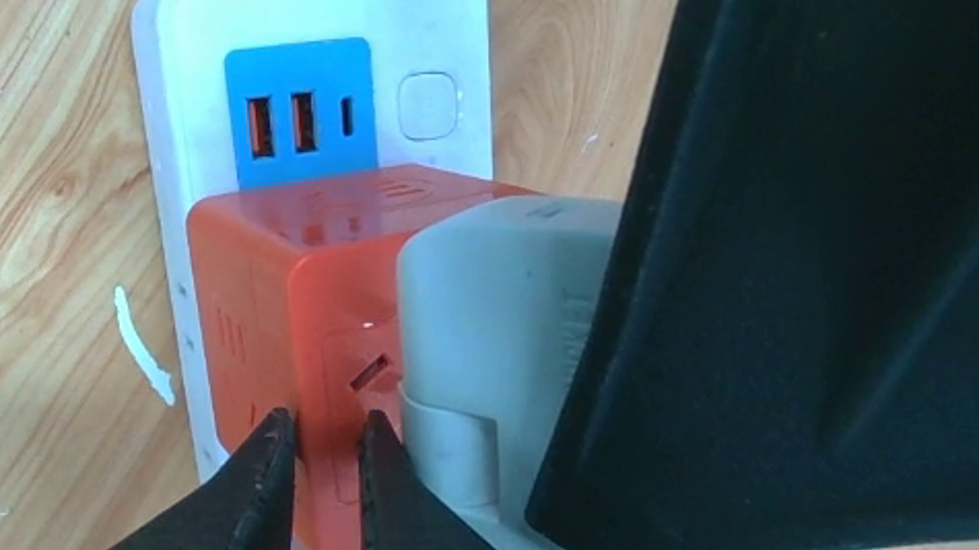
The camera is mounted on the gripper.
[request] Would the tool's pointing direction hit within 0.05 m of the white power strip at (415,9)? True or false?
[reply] true
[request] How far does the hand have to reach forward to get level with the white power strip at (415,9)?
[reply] about 3.7 in
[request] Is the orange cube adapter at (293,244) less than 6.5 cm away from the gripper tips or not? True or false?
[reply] true
